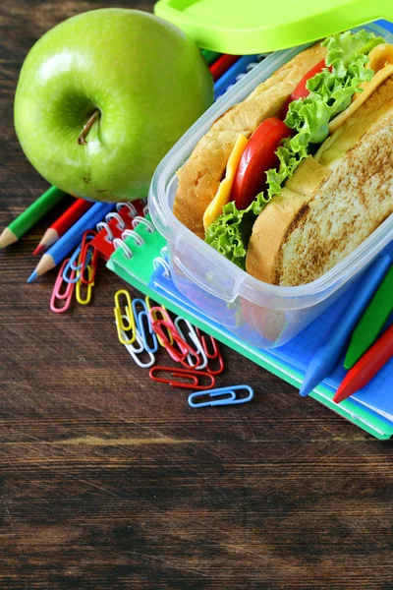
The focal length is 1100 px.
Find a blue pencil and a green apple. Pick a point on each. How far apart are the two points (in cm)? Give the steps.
Blue pencil: at (71, 238), depth ≈ 50.8 cm
Green apple: at (108, 100), depth ≈ 47.5 cm
Gap across the image ≈ 6.1 cm
Depth gap = 50.8 - 47.5 = 3.3 cm
Distance = sqrt(gap across the image^2 + depth gap^2) = sqrt(6.1^2 + 3.3^2) = 6.9 cm
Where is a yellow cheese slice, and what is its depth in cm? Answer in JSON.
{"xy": [225, 183], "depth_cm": 43.1}
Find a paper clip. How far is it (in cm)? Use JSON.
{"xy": [224, 396], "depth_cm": 47.5}
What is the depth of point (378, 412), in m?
0.451
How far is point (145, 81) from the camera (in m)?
0.475
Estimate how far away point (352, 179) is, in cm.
44.9
